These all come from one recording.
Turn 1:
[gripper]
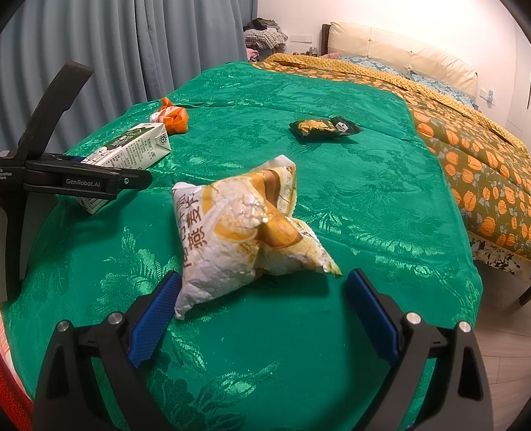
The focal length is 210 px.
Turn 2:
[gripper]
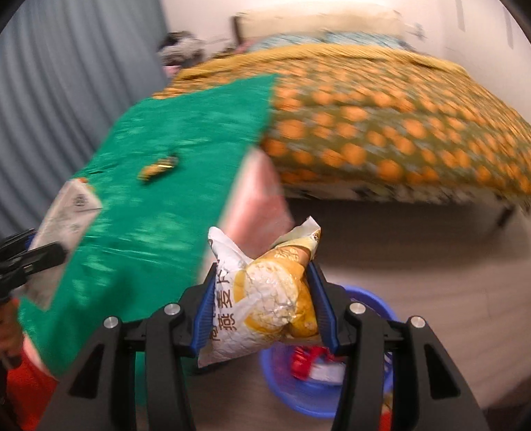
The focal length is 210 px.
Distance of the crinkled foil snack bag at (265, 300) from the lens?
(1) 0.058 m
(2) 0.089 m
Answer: 2
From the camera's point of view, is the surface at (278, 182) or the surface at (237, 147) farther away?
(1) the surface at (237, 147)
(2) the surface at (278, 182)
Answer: 2
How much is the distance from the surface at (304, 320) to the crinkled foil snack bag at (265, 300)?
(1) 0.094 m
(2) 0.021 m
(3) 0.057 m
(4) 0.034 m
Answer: 2
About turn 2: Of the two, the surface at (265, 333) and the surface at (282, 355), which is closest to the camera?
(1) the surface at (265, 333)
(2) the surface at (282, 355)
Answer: 1
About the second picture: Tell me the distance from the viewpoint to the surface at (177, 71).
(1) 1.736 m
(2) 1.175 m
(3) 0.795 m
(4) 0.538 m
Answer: 1
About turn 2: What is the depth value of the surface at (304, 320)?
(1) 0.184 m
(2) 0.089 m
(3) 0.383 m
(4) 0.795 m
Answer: 2
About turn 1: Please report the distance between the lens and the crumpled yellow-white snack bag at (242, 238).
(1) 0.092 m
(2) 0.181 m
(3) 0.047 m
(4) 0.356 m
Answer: 1
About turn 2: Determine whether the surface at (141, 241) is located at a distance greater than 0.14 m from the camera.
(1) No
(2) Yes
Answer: 2
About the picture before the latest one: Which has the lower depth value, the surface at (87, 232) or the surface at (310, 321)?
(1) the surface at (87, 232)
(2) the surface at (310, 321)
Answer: 2
